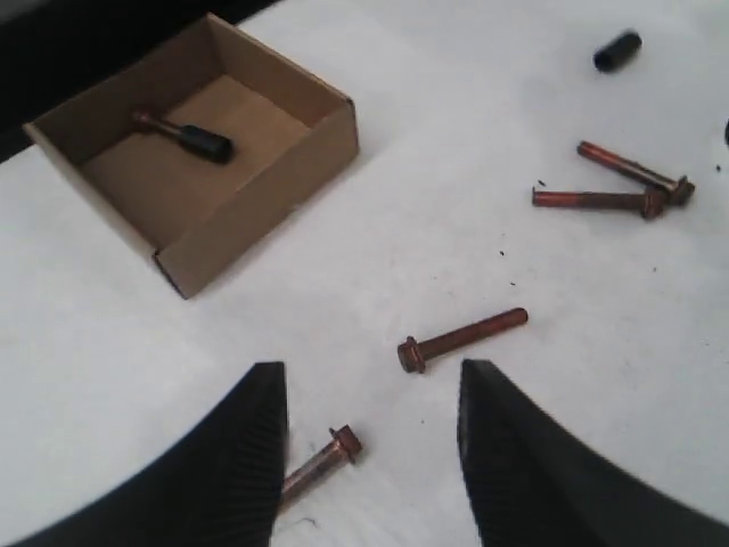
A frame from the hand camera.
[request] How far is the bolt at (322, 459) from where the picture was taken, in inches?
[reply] Depth: 10.2 inches.
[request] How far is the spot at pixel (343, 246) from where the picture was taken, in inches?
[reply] Depth: 13.2 inches.
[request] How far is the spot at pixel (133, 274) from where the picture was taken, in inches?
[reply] Depth: 13.4 inches.
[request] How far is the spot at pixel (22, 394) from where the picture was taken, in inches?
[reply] Depth: 12.1 inches.
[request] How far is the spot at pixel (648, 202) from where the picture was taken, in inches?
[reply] Depth: 12.7 inches.
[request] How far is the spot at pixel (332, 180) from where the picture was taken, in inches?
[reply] Depth: 14.3 inches.
